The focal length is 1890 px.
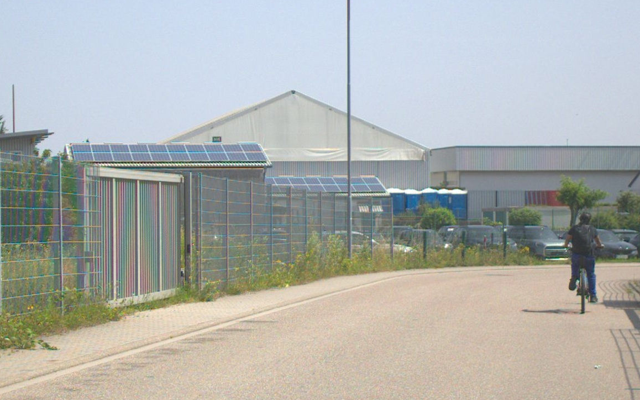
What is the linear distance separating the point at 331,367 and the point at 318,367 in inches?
4.8

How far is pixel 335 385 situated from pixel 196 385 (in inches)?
48.0

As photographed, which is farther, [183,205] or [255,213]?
[255,213]

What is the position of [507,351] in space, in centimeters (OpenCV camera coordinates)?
(210, 169, 2134)

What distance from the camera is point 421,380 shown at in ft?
56.6

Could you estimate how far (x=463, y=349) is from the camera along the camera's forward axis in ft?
69.4

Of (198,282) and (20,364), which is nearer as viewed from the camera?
(20,364)

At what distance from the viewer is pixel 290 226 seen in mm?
39282

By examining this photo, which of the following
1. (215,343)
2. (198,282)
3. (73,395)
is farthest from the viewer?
(198,282)

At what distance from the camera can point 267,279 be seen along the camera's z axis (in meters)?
35.7

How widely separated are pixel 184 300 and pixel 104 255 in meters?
4.81

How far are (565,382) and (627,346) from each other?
525 cm

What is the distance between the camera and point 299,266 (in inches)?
1548

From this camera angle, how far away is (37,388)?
623 inches

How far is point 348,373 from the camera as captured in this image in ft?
59.0

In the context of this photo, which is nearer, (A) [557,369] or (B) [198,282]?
(A) [557,369]

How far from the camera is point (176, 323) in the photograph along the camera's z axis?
24.4 meters

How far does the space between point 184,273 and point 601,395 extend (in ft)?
49.5

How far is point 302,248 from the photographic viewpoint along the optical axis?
4093 centimetres

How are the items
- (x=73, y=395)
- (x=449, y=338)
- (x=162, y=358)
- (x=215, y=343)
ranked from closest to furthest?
(x=73, y=395) → (x=162, y=358) → (x=215, y=343) → (x=449, y=338)

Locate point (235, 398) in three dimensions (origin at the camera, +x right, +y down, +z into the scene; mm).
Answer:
(-684, 1594, 15243)

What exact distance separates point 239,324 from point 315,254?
16.7 m

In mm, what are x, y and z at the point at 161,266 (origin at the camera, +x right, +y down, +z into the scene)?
(-2433, 1016, 28912)
